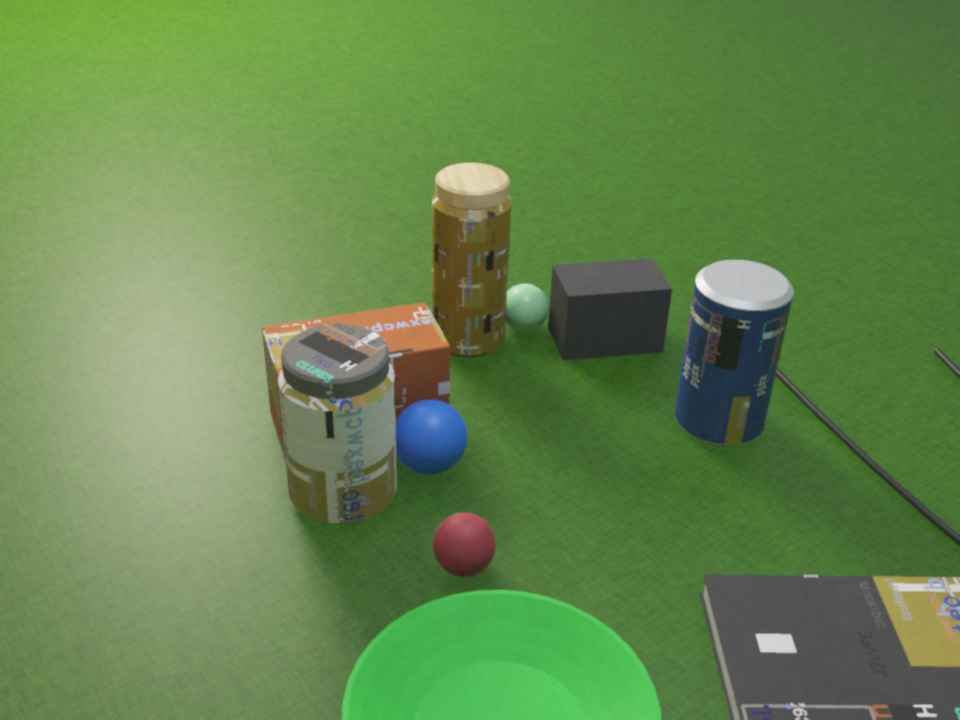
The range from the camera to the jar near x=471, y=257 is 810 millimetres.
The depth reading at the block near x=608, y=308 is 847 millimetres.
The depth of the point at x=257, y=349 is 868 millimetres.
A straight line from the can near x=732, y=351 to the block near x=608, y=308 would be 140 millimetres long.
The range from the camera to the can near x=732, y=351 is 730 millimetres.
